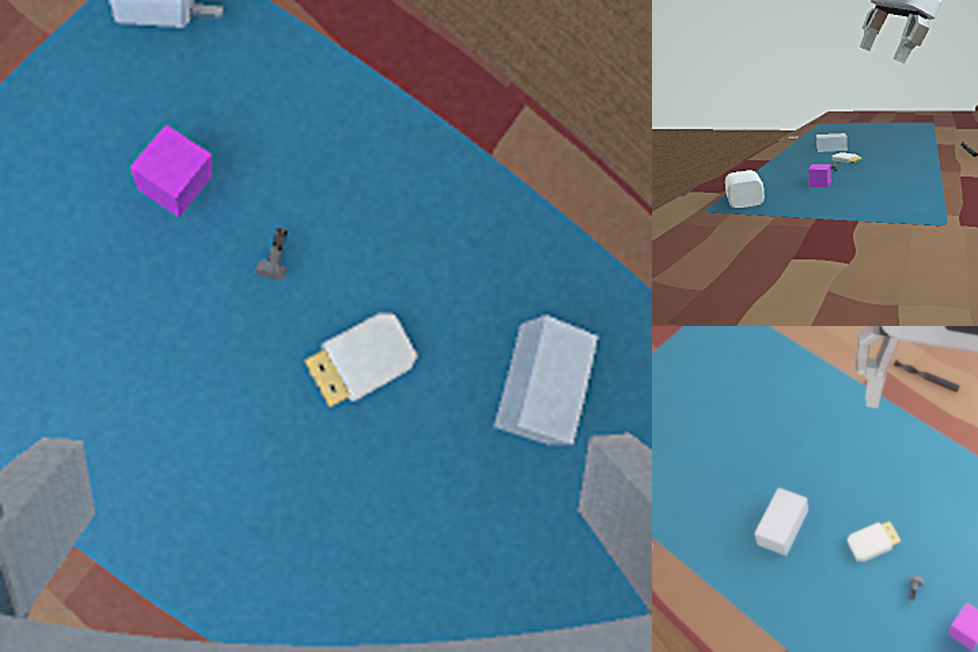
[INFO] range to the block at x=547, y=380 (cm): 28.6
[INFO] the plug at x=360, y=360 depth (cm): 29.0
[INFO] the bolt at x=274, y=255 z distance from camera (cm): 29.2
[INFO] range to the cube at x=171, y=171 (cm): 27.2
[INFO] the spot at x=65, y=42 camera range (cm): 30.1
